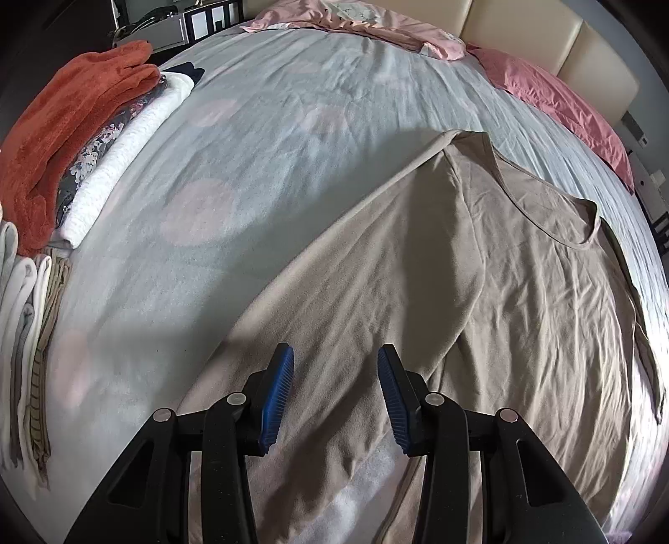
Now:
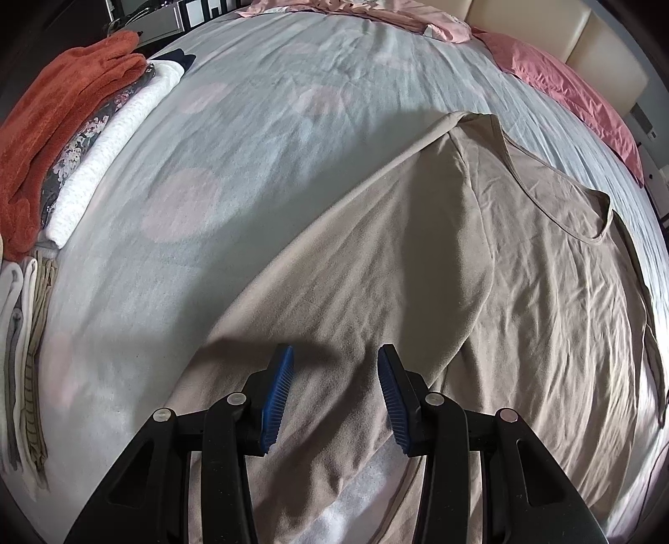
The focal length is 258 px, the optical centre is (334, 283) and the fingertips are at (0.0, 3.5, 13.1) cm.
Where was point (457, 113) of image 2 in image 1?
[451, 131]
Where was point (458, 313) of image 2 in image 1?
[453, 309]
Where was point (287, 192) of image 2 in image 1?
[300, 204]
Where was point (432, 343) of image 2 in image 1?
[431, 336]
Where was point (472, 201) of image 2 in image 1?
[464, 212]
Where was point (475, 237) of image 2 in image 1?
[467, 243]
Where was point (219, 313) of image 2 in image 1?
[241, 309]
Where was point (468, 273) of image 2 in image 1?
[462, 275]
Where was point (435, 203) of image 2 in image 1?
[431, 215]
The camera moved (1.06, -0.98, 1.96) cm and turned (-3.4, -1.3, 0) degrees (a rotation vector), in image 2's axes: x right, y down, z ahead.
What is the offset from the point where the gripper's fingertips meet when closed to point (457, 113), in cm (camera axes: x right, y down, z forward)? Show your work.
Same point in image 1: (451, 131)
Lens distortion: too large to triangulate
Depth ≈ 20.4 cm
Right of the camera ≈ 12.9 cm
Down from the camera ≈ -17.9 cm
From the fingertips = (right, down, depth) - fingertips = (12.9, -17.9, 20.4) - (0.0, 3.5, 13.1) = (12.9, -21.4, 7.3) cm
Between the fingers? no
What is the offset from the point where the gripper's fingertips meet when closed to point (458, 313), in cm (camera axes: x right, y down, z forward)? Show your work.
Same point in image 1: (453, 309)
Lens distortion: small
Corrected for the turn = (453, 309) rotated by (3.4, 1.3, 0) degrees = (460, 294)
Disparity in y = 294 - 313 = -19 px
Pixels from centre = 294 - 283 = 11 px
Depth = (focal length × move down - pixels from centre × move ahead) / disparity = (258 × (-0.98) - 11 × 1.96) / (-19) = (-252.84 - 21.56) / (-19) = -274.4 / (-19) = 14.4 cm
Right of the camera ≈ 7.6 cm
Down from the camera ≈ 1.8 cm
From the fingertips = (right, down, depth) - fingertips = (7.6, 1.8, 14.4) - (0.0, 3.5, 13.1) = (7.6, -1.7, 1.3) cm
Between the fingers? no
